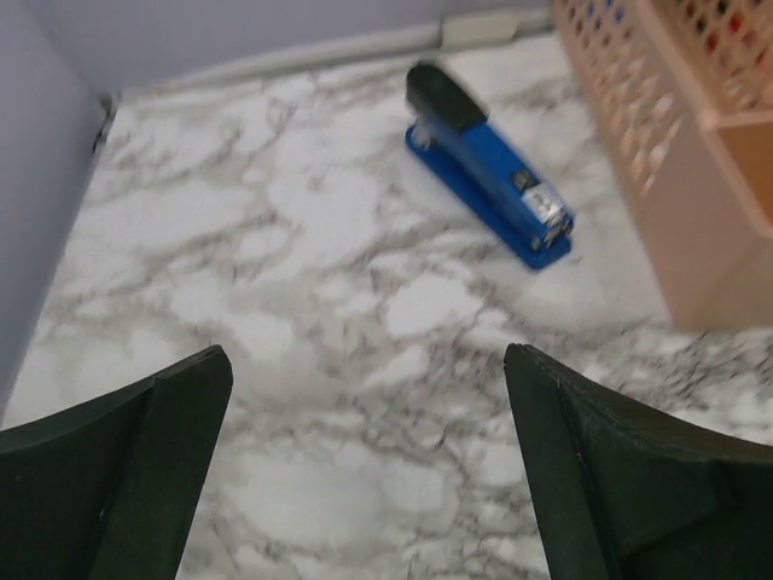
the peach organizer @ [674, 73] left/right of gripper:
Right.
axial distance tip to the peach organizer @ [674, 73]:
149 millimeters.
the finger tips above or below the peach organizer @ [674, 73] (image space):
Below.
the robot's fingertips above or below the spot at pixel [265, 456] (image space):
Above.
